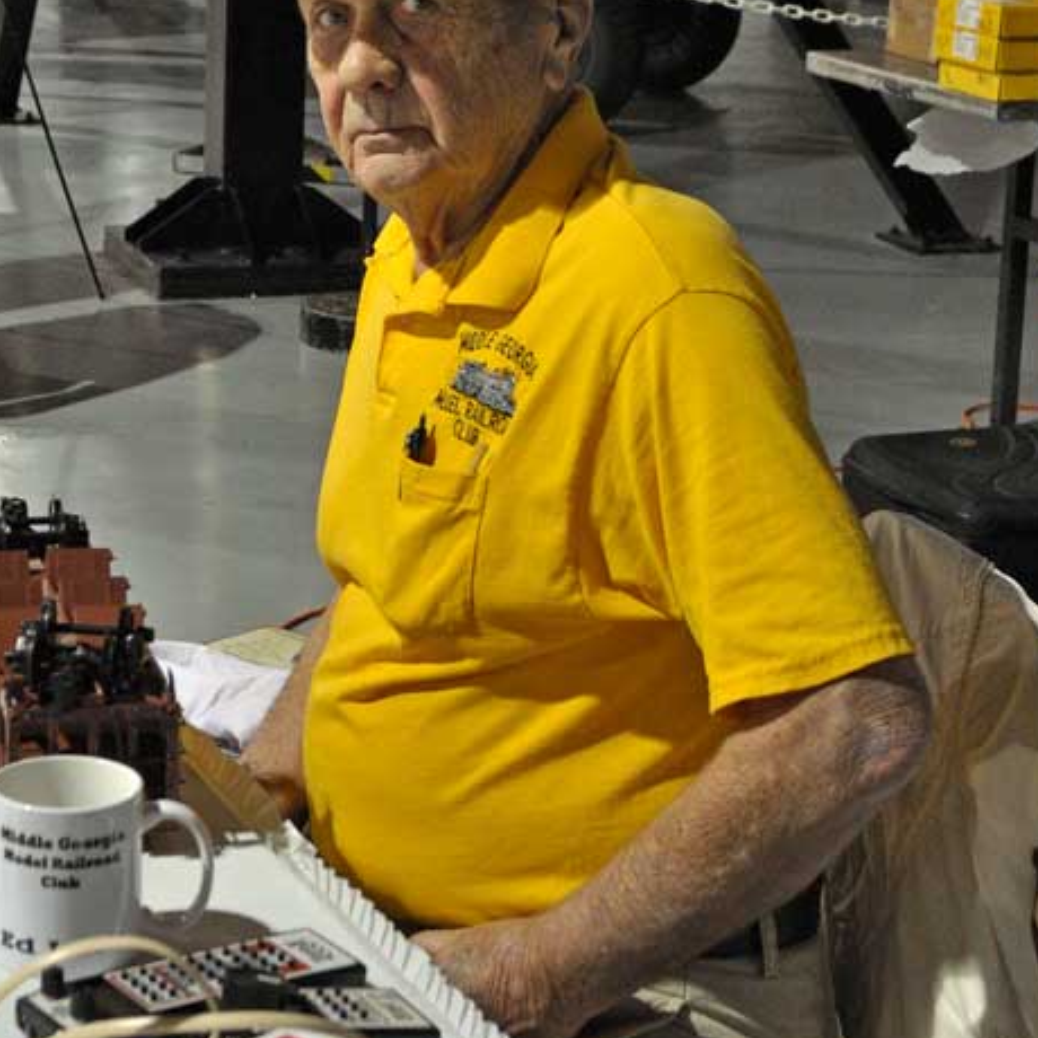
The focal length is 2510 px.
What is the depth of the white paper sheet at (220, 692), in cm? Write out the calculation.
Opposite edges: (152, 646), (285, 681)
Real span ≈ 14.4 cm
Span in the image = √((285 - 152)² + (681 - 646)²) = 138 px
Distance from the camera = focal length × real span / span in the image = 2510 × 14.4 / 138 = 261.9 cm
